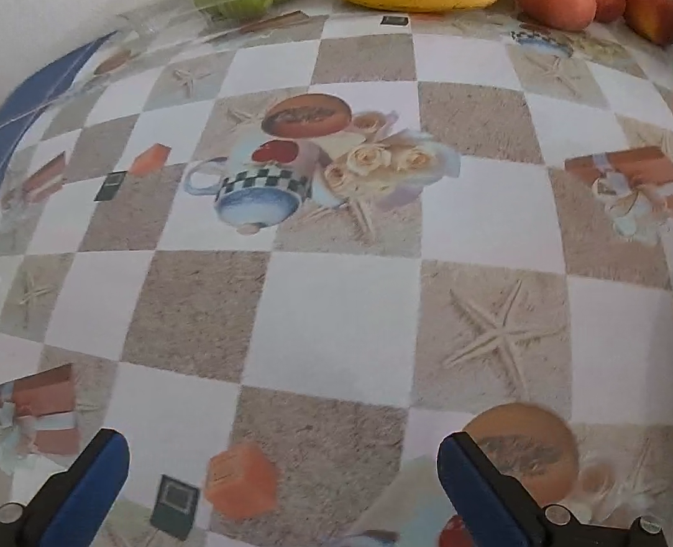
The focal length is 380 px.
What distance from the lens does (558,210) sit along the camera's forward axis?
161 millimetres

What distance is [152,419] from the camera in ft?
0.469

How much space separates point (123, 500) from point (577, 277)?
0.732 ft

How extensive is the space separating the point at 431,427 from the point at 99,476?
4.33 inches

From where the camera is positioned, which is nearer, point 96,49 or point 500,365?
point 500,365

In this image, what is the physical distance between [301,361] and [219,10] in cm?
34.4

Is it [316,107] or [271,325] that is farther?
[316,107]

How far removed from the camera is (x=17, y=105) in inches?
15.27

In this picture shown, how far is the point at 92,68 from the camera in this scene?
0.344m

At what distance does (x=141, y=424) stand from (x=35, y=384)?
8.7 centimetres

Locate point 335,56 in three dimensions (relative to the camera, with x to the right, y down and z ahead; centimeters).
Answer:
(0.5, -15.3, 23.8)

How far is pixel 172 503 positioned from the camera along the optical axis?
0.408ft

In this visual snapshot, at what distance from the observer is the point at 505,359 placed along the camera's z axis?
0.135m

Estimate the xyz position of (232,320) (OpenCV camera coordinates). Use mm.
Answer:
(-45, 20, 160)

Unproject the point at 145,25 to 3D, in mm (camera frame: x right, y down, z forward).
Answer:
(-186, -274, 307)

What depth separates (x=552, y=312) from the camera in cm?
14.1

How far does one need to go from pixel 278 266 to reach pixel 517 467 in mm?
130

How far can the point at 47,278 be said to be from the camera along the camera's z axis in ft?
0.641

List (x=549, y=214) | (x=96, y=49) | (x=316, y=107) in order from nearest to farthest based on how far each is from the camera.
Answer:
(x=549, y=214)
(x=316, y=107)
(x=96, y=49)

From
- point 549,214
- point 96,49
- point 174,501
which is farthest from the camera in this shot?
point 96,49

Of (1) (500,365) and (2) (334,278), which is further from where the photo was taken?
(2) (334,278)

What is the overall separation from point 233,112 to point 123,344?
159 mm

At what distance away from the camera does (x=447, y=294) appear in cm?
15.1
